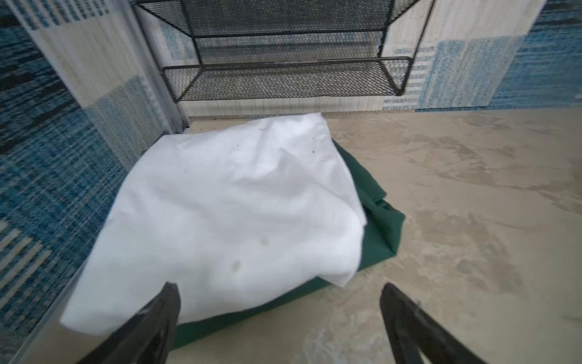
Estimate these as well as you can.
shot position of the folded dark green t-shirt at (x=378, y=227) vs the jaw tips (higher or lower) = higher
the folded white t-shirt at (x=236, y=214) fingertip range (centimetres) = 9.3
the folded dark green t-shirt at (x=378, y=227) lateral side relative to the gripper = right
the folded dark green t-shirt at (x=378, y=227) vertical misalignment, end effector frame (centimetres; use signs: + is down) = 4.3
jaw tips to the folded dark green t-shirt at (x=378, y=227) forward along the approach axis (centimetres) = 9.5
